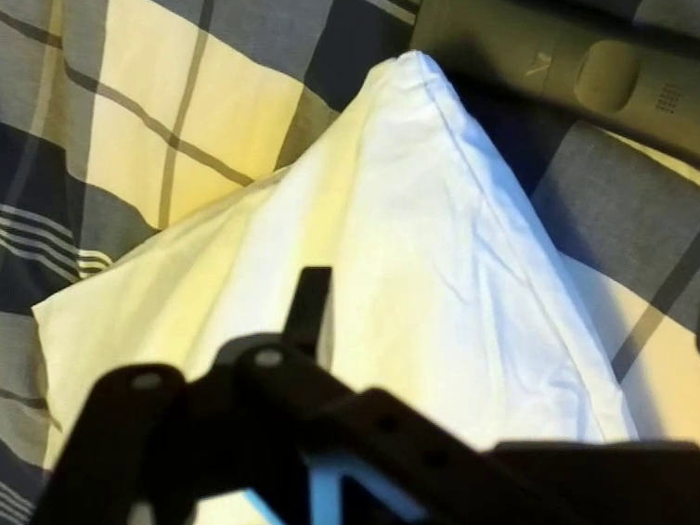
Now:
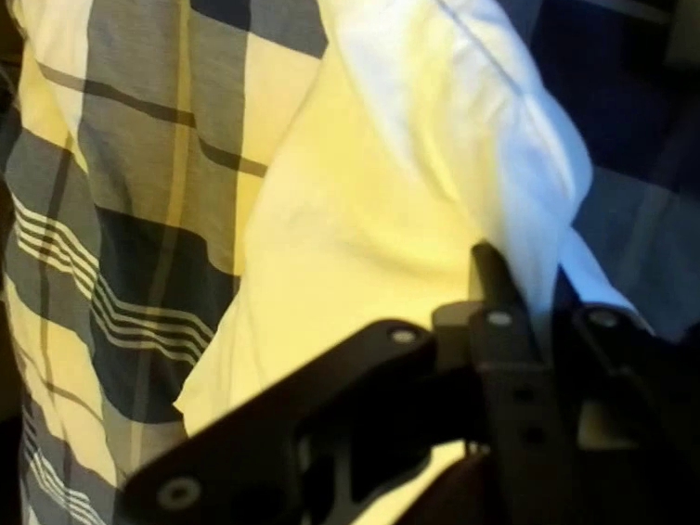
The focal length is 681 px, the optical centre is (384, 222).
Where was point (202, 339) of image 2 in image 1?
[60, 241]
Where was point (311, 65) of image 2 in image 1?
[162, 16]
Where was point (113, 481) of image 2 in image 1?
out of view
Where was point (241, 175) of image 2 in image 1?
[98, 97]
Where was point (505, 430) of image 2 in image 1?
on the gripper
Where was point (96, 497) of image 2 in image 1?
out of view
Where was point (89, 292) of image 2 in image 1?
out of view
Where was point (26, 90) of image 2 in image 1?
out of view
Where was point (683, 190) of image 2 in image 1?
hidden
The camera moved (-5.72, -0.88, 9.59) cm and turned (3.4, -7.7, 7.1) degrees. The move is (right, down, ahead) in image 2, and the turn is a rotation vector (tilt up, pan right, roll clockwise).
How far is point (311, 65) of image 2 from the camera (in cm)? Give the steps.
In image 1: (162, 16)
Lens distortion: small
Without the rotation = (162, 16) rotated by (-3.4, 7.7, -7.1) degrees = (242, 88)
Shift in x = 242 - 311 = -69 px
Pixels from centre = 242 - 384 = -142 px
Depth = (focal length × move right - pixels from centre × move ahead) / shift = (681 × (-5.72) - (-142) × 9.59) / (-69) = (-3895.32 - (-1361.78)) / (-69) = -2533.54 / (-69) = 36.7 cm
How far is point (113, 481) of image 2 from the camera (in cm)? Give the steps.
In image 1: out of view, so can't triangulate
Estimated depth ≈ 63.2 cm
